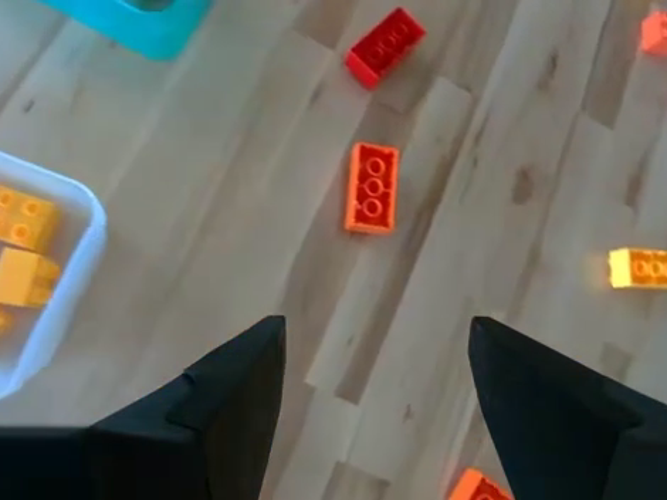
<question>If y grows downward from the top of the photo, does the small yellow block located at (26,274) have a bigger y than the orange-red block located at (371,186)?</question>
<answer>yes</answer>
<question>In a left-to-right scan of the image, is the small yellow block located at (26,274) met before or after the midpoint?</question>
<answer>before</answer>
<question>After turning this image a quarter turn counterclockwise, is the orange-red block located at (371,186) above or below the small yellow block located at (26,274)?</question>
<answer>above</answer>
